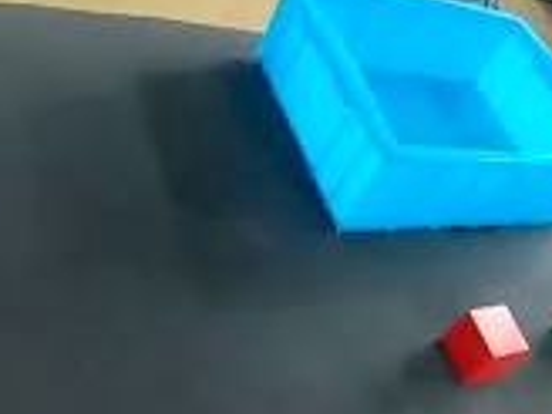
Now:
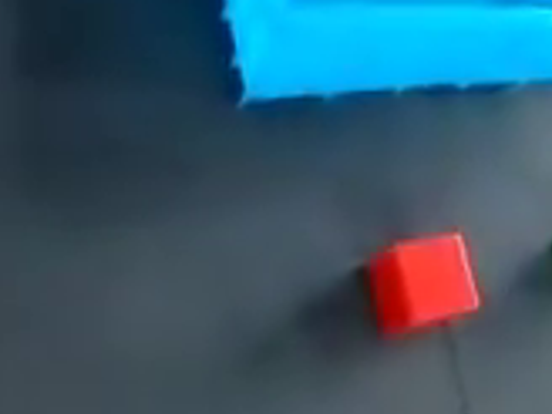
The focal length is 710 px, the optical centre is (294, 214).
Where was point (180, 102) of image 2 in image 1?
[292, 229]
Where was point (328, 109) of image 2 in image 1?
[390, 238]
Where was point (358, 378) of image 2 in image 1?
out of view
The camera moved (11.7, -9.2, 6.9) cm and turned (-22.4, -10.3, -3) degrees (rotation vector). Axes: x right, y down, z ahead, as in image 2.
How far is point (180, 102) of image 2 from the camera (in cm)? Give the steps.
Same point in image 1: (292, 229)
Lens distortion: small
Without the rotation = (292, 229) rotated by (22.4, 10.3, 3) degrees = (434, -61)
Shift in x = 434 - 180 = 254 px
Pixels from centre = 434 - 294 = 140 px
Depth = (focal length * move right - pixels from centre * move ahead) / shift = (710 * 11.7 - 140 * 6.9) / 254 = (8307 - 966) / 254 = 7341 / 254 = 28.9 cm
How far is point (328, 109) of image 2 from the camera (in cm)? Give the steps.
Same point in image 1: (390, 238)
Lens distortion: small
Without the rotation = (390, 238) rotated by (22.4, 10.3, 3) degrees = (544, -48)
Shift in x = 544 - 328 = 216 px
Pixels from centre = 544 - 294 = 250 px
Depth = (focal length * move right - pixels from centre * move ahead) / shift = (710 * 11.7 - 250 * 6.9) / 216 = (8307 - 1725) / 216 = 6582 / 216 = 30.5 cm
